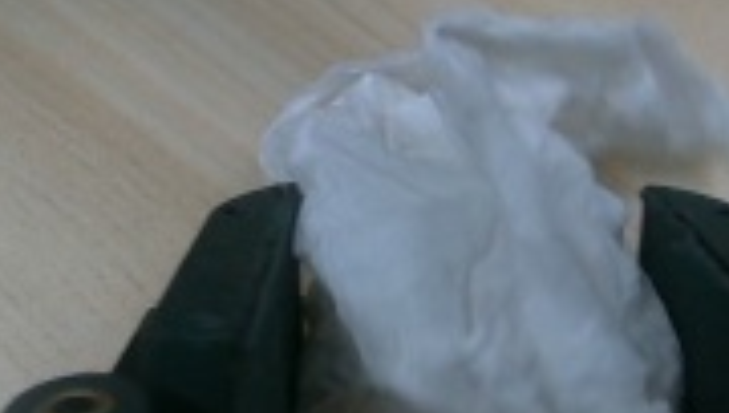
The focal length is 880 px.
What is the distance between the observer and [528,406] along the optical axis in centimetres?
8.1

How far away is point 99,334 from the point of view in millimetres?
113

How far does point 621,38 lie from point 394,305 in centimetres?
4.2

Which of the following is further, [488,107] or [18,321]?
[18,321]

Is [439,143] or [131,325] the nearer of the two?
[439,143]

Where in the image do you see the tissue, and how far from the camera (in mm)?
(492, 261), 86 mm

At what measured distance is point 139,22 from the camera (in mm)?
132

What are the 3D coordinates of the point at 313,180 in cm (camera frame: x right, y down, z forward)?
(-0.5, -0.3, 9.2)

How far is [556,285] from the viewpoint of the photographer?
0.084m

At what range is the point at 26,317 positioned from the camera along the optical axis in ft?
0.375

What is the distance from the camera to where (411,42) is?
0.129 meters

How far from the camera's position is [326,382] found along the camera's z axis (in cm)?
8.8

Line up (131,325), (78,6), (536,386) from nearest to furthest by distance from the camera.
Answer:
(536,386)
(131,325)
(78,6)

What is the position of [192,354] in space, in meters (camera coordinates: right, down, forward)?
(-0.013, 0.011, 0.066)

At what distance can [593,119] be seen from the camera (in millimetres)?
100

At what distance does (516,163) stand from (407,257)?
0.016 metres

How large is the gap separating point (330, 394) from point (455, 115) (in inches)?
1.25
